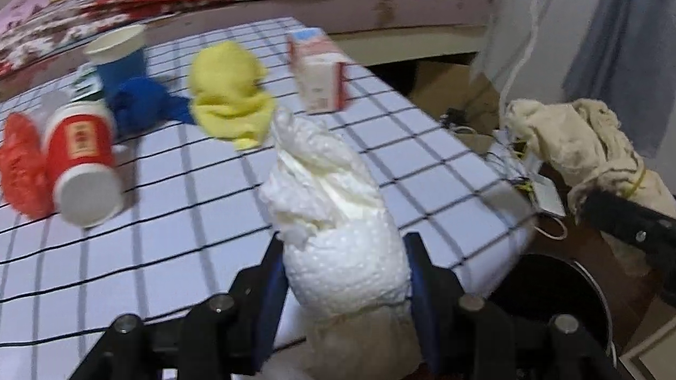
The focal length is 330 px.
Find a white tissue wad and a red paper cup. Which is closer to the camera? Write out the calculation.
White tissue wad: pixel (343, 249), depth ≈ 8.8 cm
Red paper cup: pixel (81, 131), depth ≈ 17.9 cm
Compare the depths: 8.8 < 17.9
Closer to the camera: white tissue wad
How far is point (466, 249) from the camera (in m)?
0.18
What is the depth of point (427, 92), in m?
1.04
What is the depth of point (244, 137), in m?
0.26
